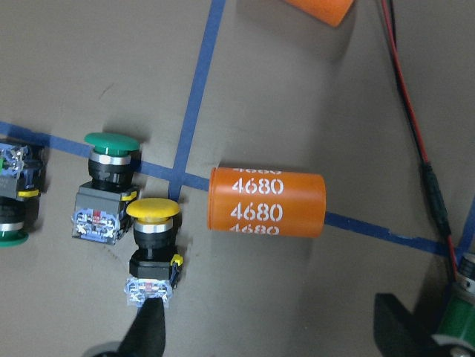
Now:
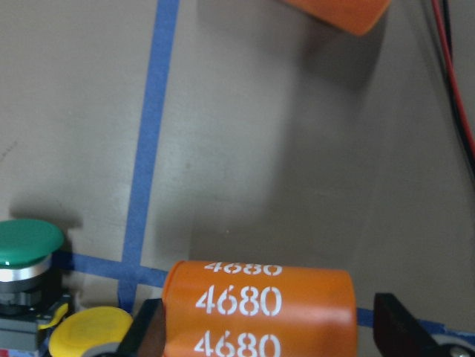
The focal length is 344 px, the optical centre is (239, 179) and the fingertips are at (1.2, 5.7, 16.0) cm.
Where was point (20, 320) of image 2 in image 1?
[110, 191]
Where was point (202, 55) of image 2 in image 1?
[237, 35]
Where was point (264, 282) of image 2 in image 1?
[272, 177]
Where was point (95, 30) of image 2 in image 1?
[171, 14]
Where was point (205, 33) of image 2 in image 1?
[240, 21]
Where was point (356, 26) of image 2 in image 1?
[332, 20]
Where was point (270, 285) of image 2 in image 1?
[276, 178]
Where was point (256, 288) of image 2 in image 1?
[267, 179]
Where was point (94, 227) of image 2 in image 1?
[157, 143]
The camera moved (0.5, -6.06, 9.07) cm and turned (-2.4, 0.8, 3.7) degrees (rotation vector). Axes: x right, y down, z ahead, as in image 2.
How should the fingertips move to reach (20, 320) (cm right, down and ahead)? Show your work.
Same point in image 1: (110, 191)
Lens distortion: small
Corrected for the turn = (110, 191) rotated by (2.4, -0.8, -3.7) degrees = (105, 185)
Disparity in y = 185 − 320 = -135 px
Pixels from centre = 185 − 179 = 6 px
Depth = (focal length × move down − pixels from centre × move ahead) / disparity = (344 × (-6.06) − 6 × 9.07) / (-135) = (-2084.64 − 54.42) / (-135) = -2139.06 / (-135) = 15.8 cm
Right of the camera = (x − centre x) × depth / focal length = (20 − 239) × 15.8 / 344 = -10.1 cm
Down from the camera = (y − centre y) × depth / focal length = (320 − 179) × 15.8 / 344 = 6.5 cm
From the fingertips = (right, down, depth) − fingertips = (-10.1, 6.5, 15.8) − (1.2, 5.7, 16.0) = (-11.3, 0.8, -0.2) cm
Between the fingers? no
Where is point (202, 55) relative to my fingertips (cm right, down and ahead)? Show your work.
Same point in image 1: (237, 35)
Lens distortion: small
Corrected for the turn = (237, 35) rotated by (2.4, -0.8, -3.7) degrees = (222, 18)
Disparity in y = 18 − 55 = -37 px
Pixels from centre = 18 − 179 = -161 px
Depth = (focal length × move down − pixels from centre × move ahead) / disparity = (344 × (-6.06) − (-161) × 9.07) / (-37) = (-2084.64 − (-1460.27)) / (-37) = -624.37 / (-37) = 16.9 cm
Right of the camera = (x − centre x) × depth / focal length = (202 − 239) × 16.9 / 344 = -1.8 cm
Down from the camera = (y − centre y) × depth / focal length = (55 − 179) × 16.9 / 344 = -6.1 cm
From the fingertips = (right, down, depth) − fingertips = (-1.8, -6.1, 16.9) − (1.2, 5.7, 16.0) = (-3.0, -11.8, 0.9) cm
Between the fingers? no
